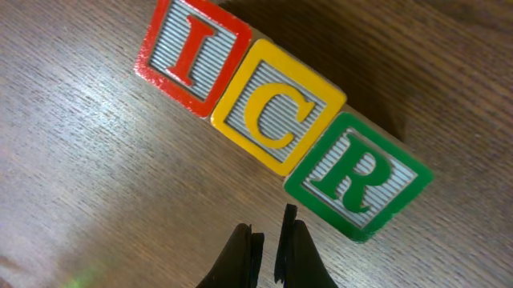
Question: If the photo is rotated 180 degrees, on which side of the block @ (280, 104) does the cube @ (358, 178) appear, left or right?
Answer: left

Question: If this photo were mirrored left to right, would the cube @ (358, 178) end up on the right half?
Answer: no

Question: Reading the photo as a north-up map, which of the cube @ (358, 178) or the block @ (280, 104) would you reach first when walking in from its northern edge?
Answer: the block

